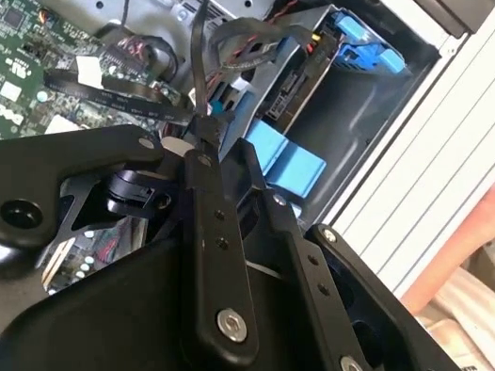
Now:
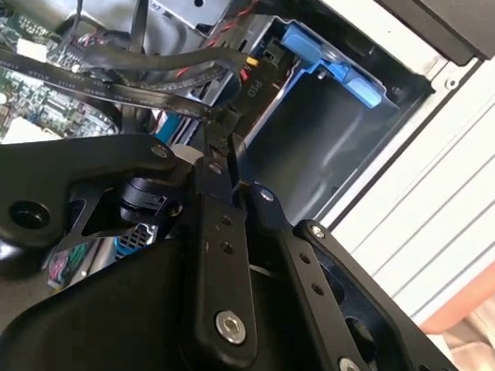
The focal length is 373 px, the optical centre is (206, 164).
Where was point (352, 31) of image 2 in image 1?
[384, 15]
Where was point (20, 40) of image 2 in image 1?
[62, 43]
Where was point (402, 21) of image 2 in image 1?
[420, 6]
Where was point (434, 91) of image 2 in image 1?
[440, 57]
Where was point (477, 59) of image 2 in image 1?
[467, 34]
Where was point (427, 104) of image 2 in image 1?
[436, 67]
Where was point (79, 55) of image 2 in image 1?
[118, 56]
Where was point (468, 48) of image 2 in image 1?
[461, 26]
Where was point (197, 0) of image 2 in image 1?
[246, 2]
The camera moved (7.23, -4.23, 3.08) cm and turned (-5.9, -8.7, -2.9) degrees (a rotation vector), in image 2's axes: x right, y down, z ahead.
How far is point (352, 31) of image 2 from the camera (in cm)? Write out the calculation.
Match in image 1: (384, 15)
Lens distortion: small
With the camera's turn undone = (384, 15) rotated by (5.9, 8.7, 2.9) degrees = (481, -36)
Disparity in x = 481 − 352 = 129 px
Pixels from centre = 481 − 206 = 275 px
Depth = (focal length × move right − pixels from centre × move ahead) / disparity = (373 × 7.23 − 275 × 3.08) / 129 = (2696.79 − 847) / 129 = 1849.79 / 129 = 14.3 cm
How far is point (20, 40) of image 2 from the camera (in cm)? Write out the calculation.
Match in image 1: (62, 43)
Lens distortion: small
With the camera's turn undone = (62, 43) rotated by (5.9, 8.7, 2.9) degrees = (127, 0)
Disparity in x = 127 − 20 = 107 px
Pixels from centre = 127 − 206 = -79 px
Depth = (focal length × move right − pixels from centre × move ahead) / disparity = (373 × 7.23 − (-79) × 3.08) / 107 = (2696.79 − (-243.32)) / 107 = 2940.11 / 107 = 27.5 cm
